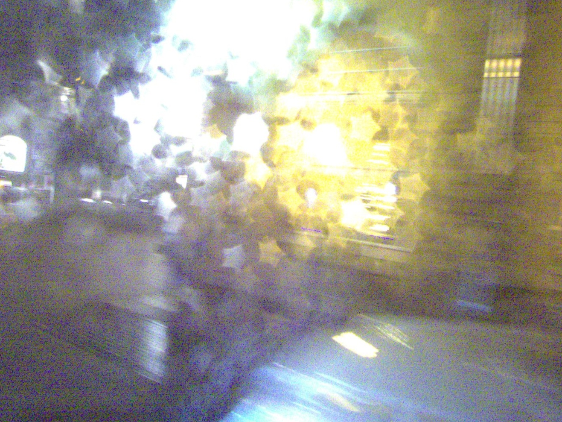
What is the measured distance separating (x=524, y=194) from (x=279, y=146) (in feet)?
9.64

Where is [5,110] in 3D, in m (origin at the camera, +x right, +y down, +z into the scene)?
(-18.30, -6.43, 26.08)

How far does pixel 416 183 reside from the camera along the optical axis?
5067 mm

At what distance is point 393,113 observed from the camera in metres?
5.48

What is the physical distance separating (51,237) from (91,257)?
224 centimetres

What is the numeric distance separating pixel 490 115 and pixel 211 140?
375 centimetres

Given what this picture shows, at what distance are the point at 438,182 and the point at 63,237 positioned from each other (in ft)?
24.7

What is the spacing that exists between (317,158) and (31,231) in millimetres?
7135

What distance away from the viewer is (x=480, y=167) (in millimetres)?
4732

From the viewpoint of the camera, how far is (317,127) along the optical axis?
6.34 metres

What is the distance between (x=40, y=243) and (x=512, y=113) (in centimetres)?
781

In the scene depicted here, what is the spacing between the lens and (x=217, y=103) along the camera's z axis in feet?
21.1

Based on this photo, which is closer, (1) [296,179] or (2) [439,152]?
(2) [439,152]

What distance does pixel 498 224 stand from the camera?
4.62 m

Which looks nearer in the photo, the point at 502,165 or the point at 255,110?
the point at 502,165

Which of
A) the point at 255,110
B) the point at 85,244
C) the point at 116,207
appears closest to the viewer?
the point at 255,110

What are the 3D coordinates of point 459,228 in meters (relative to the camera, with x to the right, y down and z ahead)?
(1.91, 0.18, 4.81)

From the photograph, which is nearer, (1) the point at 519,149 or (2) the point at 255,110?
(1) the point at 519,149

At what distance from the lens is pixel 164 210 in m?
4.94

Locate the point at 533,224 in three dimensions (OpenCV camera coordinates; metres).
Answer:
(2.51, 0.13, 4.53)

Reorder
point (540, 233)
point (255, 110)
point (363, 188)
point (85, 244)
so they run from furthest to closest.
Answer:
1. point (85, 244)
2. point (255, 110)
3. point (363, 188)
4. point (540, 233)

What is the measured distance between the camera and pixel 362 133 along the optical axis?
70.2ft

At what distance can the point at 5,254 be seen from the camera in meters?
6.31
